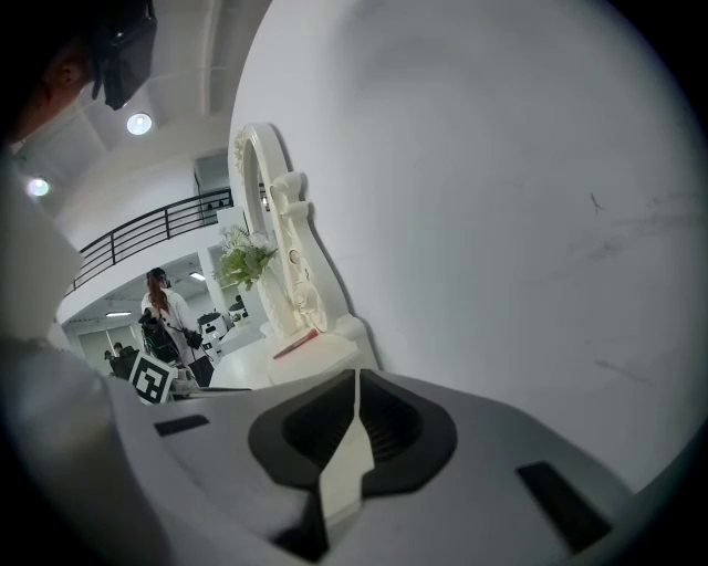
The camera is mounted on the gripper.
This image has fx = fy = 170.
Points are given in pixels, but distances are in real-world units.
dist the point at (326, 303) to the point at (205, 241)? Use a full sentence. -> As the crow flies, the point at (326, 303) to the point at (205, 241) is 153.4 inches.
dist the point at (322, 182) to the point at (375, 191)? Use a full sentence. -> As the crow flies, the point at (322, 182) to the point at (375, 191) is 4.8 inches.
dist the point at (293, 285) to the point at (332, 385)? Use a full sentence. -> As the crow flies, the point at (293, 285) to the point at (332, 385) is 13.4 inches.
